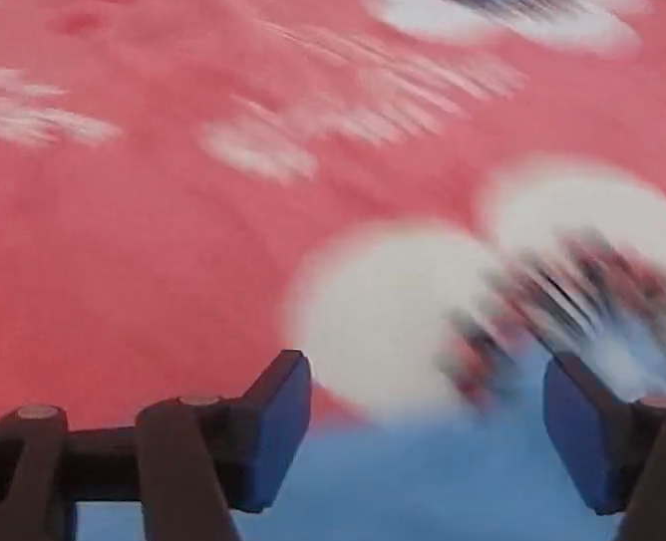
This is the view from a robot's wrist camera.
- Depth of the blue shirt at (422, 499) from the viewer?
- Its depth is about 22.0 centimeters.
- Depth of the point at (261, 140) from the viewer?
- Its depth is about 41.4 centimeters.
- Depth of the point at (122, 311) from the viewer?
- Its depth is about 32.0 centimeters.
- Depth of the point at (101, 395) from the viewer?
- Its depth is about 28.4 centimeters.
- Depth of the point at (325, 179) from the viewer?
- Its depth is about 37.9 centimeters.
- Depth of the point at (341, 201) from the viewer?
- Its depth is about 36.3 centimeters.
